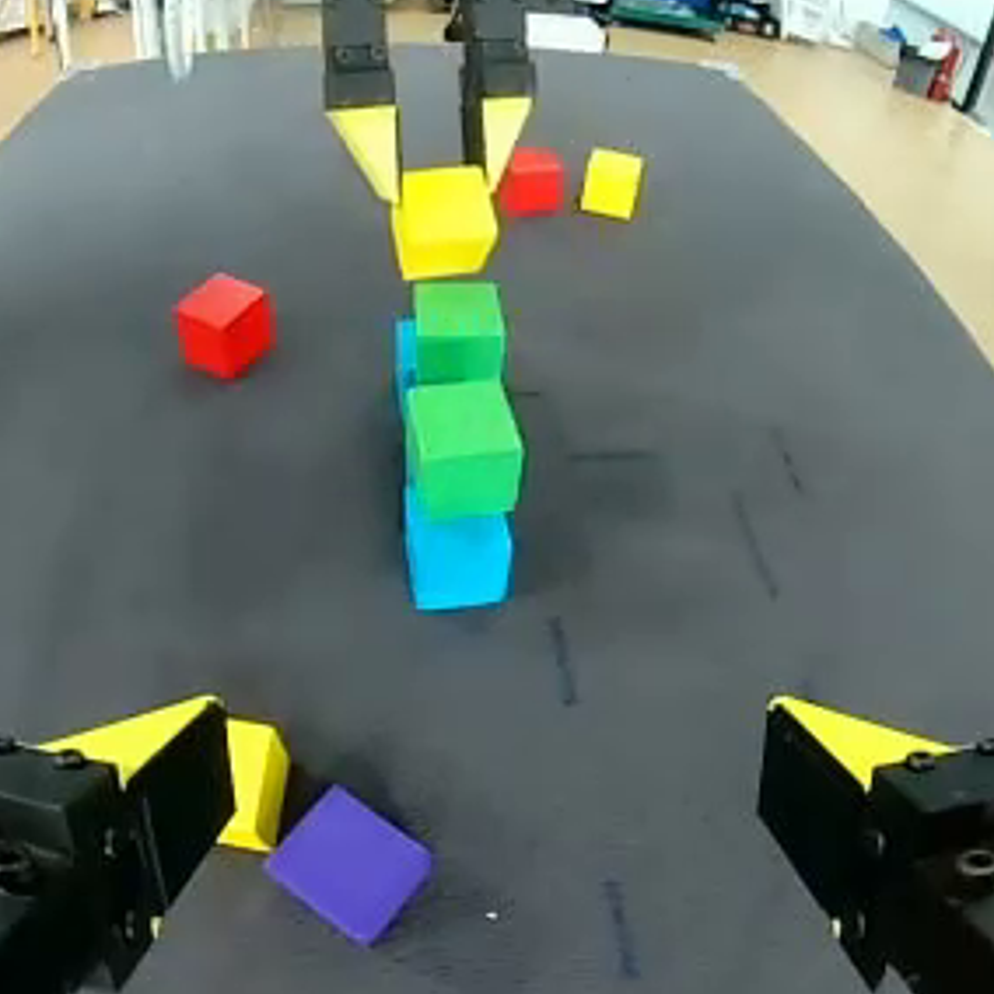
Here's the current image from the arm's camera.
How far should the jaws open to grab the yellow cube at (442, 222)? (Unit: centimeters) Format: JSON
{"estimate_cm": 3.6}
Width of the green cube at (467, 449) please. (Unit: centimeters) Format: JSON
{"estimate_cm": 3.2}
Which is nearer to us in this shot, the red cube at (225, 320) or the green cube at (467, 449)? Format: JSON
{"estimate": "green cube"}
